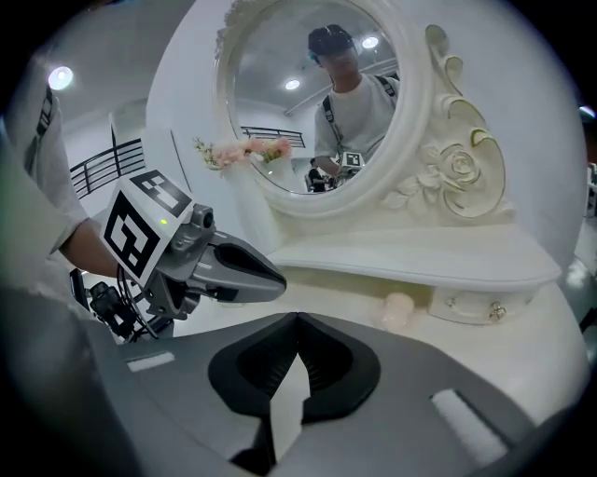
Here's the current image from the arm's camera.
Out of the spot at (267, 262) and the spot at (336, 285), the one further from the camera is the spot at (336, 285).
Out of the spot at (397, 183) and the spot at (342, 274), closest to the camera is the spot at (397, 183).
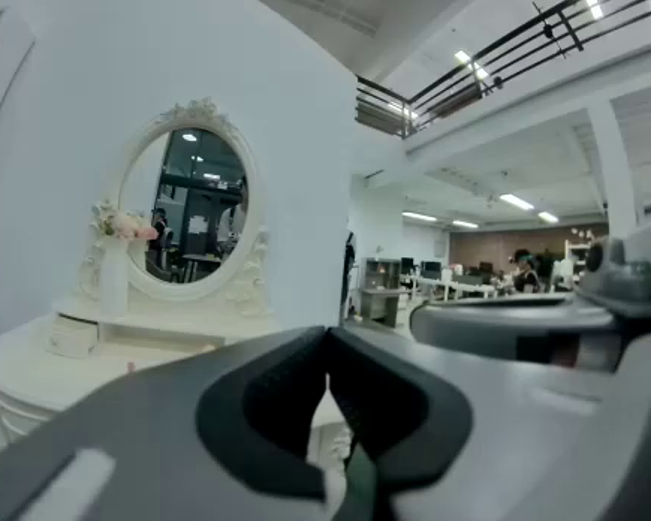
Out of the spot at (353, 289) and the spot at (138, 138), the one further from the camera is the spot at (353, 289).
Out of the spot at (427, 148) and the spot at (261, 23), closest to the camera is the spot at (261, 23).
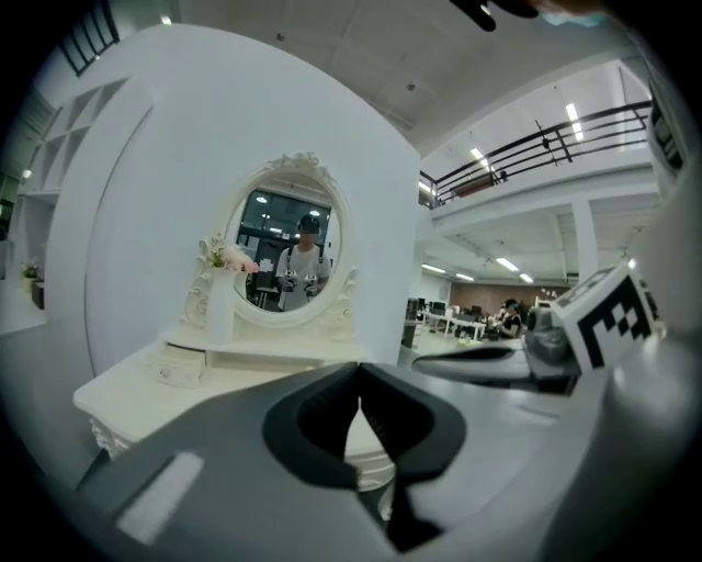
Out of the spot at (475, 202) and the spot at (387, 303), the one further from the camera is the spot at (475, 202).
